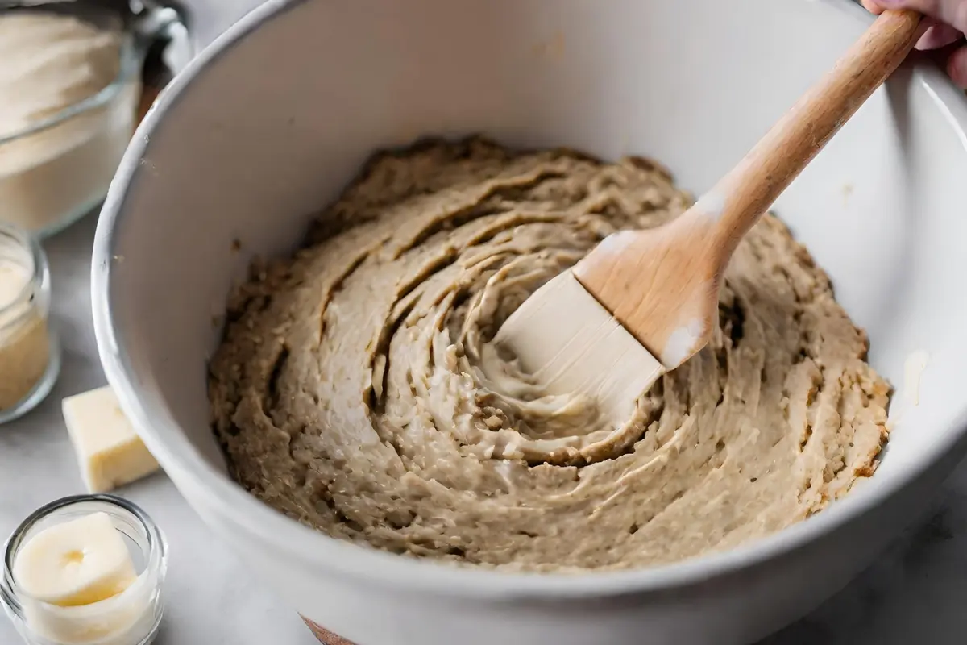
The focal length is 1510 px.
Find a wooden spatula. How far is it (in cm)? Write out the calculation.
Location: (688, 251)
Edge pixels: (546, 384), (920, 16)
Apparent size = sqrt((920 - 546)**2 + (384 - 16)**2) = 525 px
True size ~ 17.8 cm
Distance = focal length * true size / apparent size = 1510 * 17.8 / 525 = 51.2 cm
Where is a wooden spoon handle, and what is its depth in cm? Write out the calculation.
Location: (807, 127)
Edge pixels: (715, 236), (914, 11)
Apparent size = sqrt((914 - 715)**2 + (236 - 11)**2) = 300 px
True size ~ 9.9 cm
Distance = focal length * true size / apparent size = 1510 * 9.9 / 300 = 49.8 cm
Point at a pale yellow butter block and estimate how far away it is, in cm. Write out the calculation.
Location: (105, 441)
Edge pixels: (79, 394), (127, 483)
Apparent size = sqrt((127 - 79)**2 + (483 - 394)**2) = 101 px
True size ~ 3.6 cm
Distance = focal length * true size / apparent size = 1510 * 3.6 / 101 = 53.8 cm
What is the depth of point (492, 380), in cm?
52.4
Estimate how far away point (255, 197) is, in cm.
55.0
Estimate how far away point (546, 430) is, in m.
0.51
